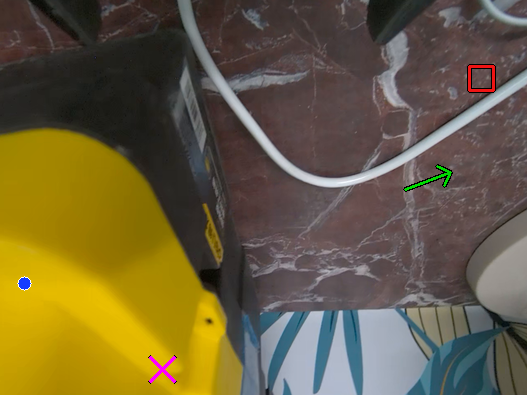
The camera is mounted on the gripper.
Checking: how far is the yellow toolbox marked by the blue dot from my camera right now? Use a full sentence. The distance from the camera to the yellow toolbox marked by the blue dot comes out to 41 millimeters.
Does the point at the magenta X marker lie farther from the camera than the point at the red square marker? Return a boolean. false
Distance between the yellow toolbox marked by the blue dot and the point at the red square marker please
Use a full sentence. The 3D distance between the yellow toolbox marked by the blue dot and the point at the red square marker comes to 239 millimeters.
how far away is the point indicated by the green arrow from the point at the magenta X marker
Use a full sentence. The vector from the point at the magenta X marker to the point indicated by the green arrow has a length of 247 millimeters.
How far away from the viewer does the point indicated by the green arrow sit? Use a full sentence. The camera is separated from the point indicated by the green arrow by 237 millimeters.
